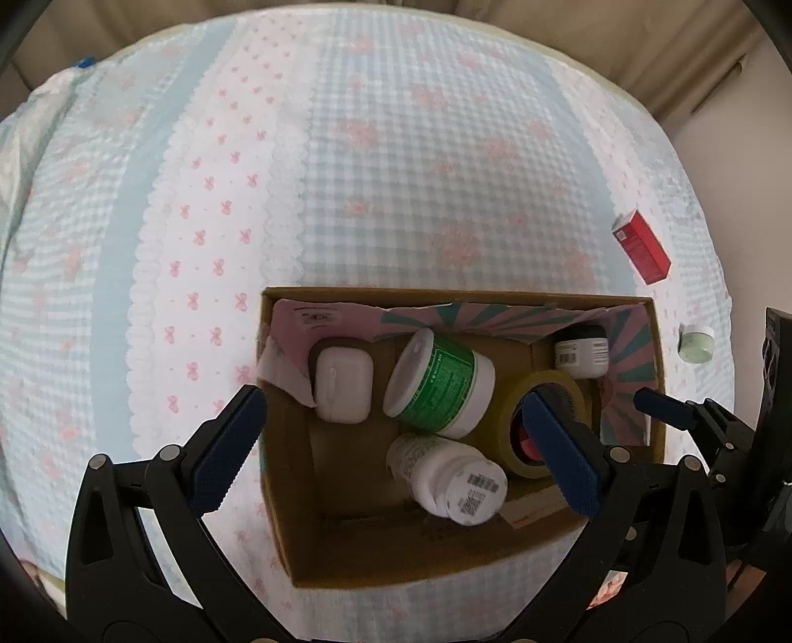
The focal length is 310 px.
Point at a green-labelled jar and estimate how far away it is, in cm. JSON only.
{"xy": [438, 384], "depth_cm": 17.6}
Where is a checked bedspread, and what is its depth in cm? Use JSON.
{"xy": [396, 173], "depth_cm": 27.9}
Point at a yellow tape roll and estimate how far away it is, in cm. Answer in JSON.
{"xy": [505, 421], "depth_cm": 20.9}
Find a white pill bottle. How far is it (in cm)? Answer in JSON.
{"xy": [451, 478], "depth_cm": 13.1}
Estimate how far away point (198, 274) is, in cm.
22.1
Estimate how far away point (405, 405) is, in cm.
17.7
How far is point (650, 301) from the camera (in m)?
0.20
